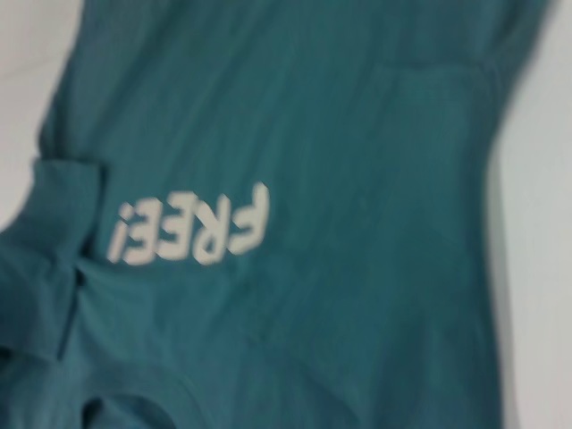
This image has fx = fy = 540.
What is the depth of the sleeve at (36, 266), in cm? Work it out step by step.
Real size: about 18.5 cm
Endpoints: (15, 351), (64, 161)
Apparent size = sqrt((64 - 15)^2 + (351 - 161)^2) = 196 px
Distance from the camera = focal length * real size / apparent size = 540 * 18.5 / 196 = 51.0 cm
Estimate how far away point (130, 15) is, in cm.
57.9
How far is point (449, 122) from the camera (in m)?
0.307
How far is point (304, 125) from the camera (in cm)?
37.6
